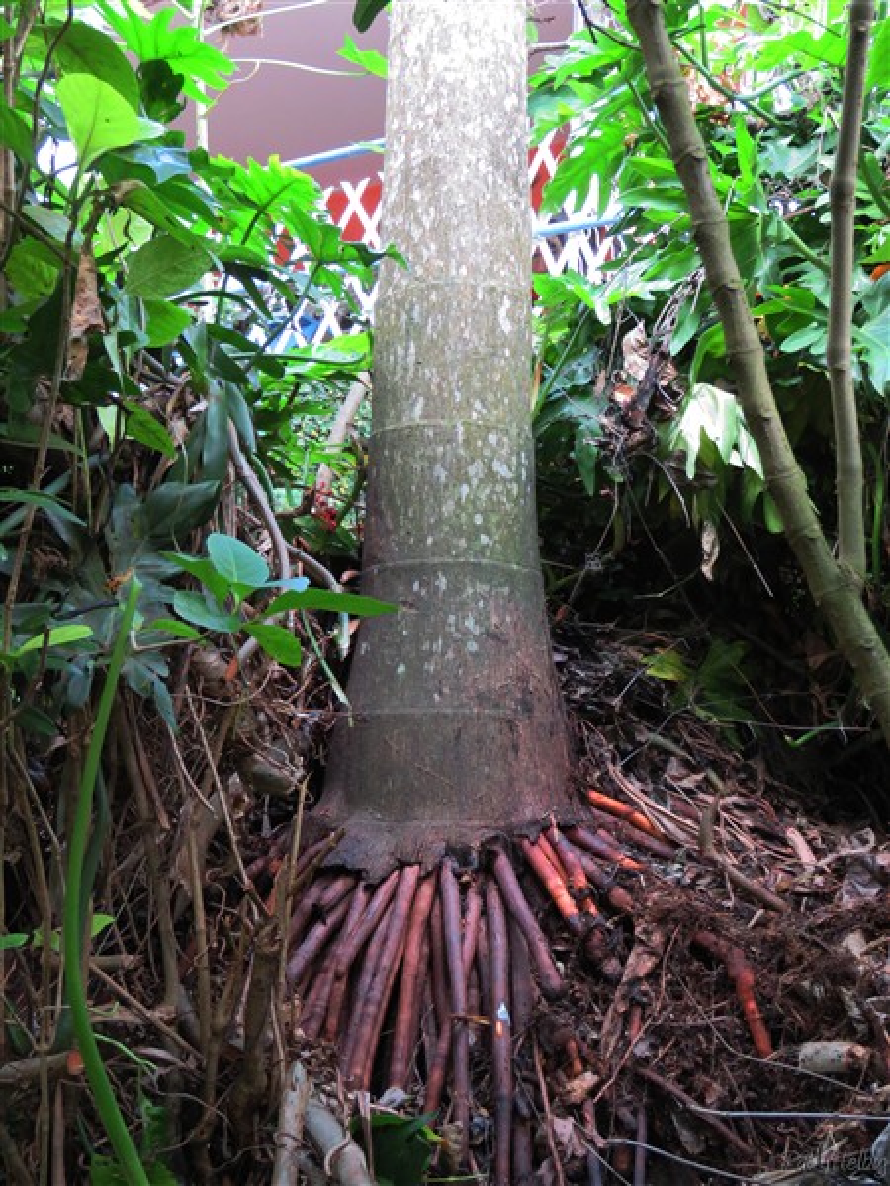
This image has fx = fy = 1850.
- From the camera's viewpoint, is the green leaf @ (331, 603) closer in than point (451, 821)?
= yes
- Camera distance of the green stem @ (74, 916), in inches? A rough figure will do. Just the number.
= 69
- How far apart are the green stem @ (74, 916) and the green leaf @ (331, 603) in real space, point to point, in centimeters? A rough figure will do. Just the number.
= 39
